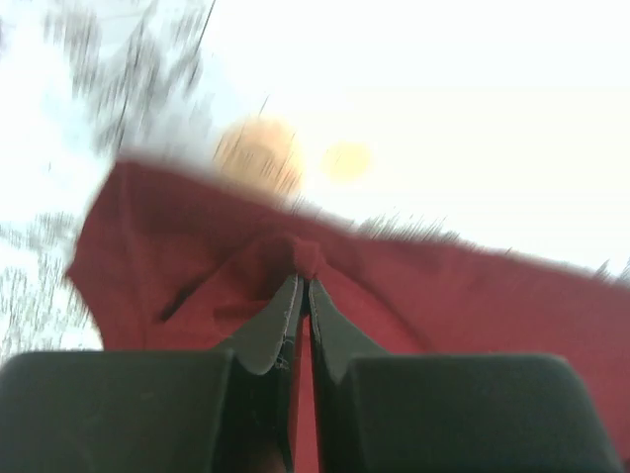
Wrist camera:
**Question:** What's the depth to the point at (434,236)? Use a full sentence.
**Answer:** The depth of the point at (434,236) is 210 millimetres.

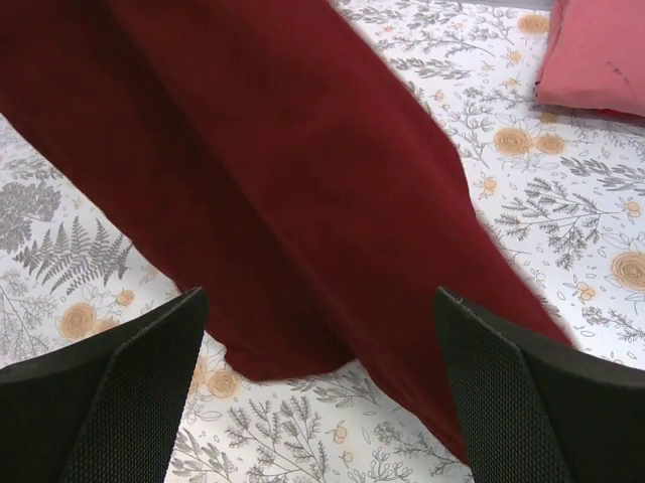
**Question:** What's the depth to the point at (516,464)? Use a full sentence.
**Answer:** The depth of the point at (516,464) is 85 millimetres.

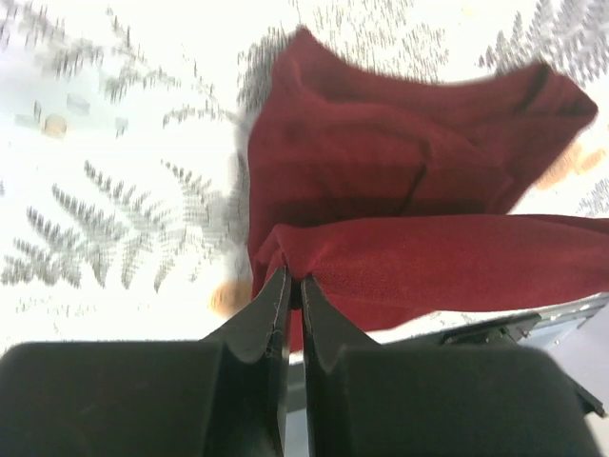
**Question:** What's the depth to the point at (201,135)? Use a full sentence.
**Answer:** The depth of the point at (201,135) is 180 millimetres.

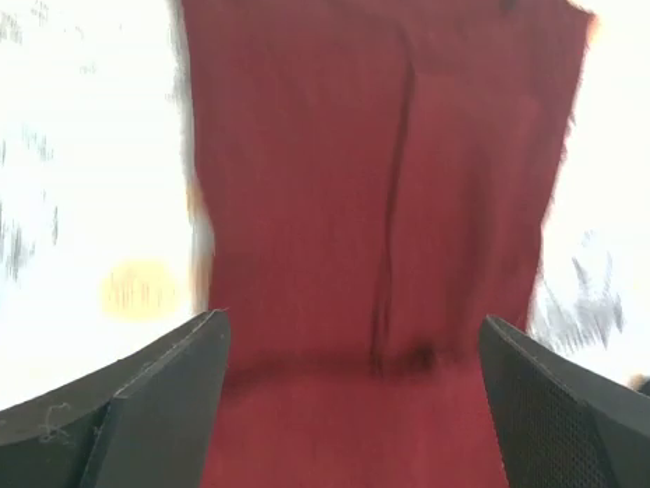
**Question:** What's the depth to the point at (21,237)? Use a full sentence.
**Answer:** The depth of the point at (21,237) is 236 millimetres.

